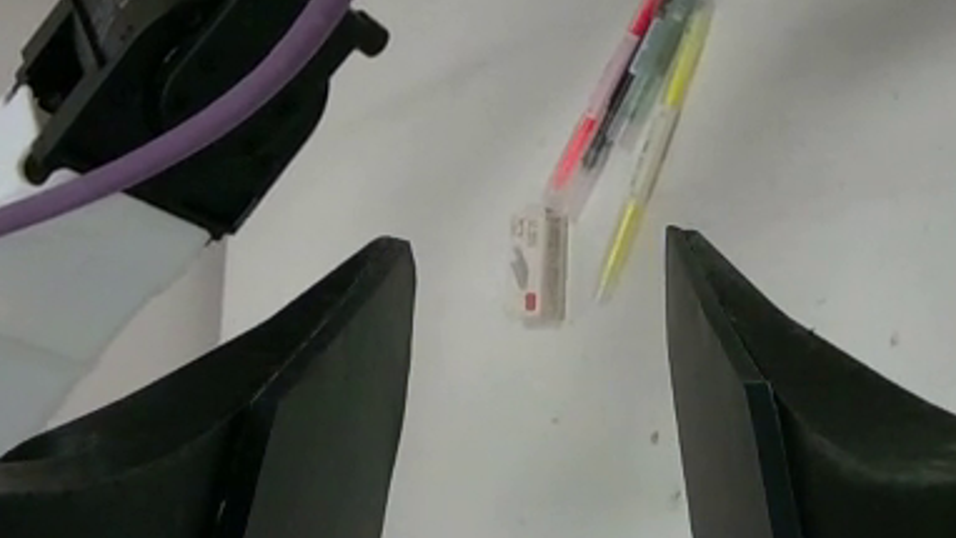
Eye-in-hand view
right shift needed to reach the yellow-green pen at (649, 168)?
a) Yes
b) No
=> a
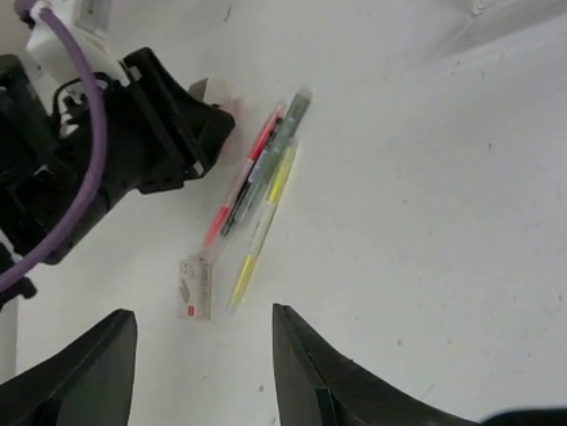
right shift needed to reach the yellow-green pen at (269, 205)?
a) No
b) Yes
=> b
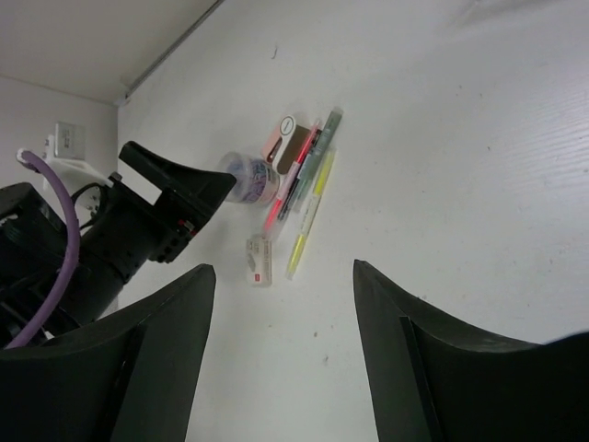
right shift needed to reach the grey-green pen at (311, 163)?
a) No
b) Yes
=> b
